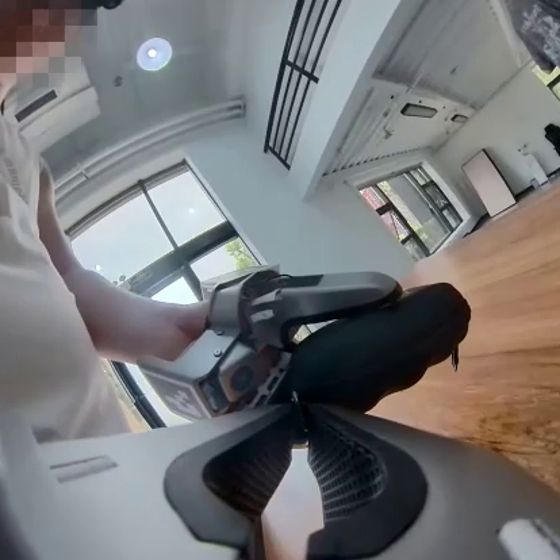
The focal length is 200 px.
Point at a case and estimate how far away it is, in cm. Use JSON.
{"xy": [395, 334], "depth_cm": 9.8}
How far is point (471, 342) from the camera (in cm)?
21.4
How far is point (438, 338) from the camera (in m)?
0.095
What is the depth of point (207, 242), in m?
2.819
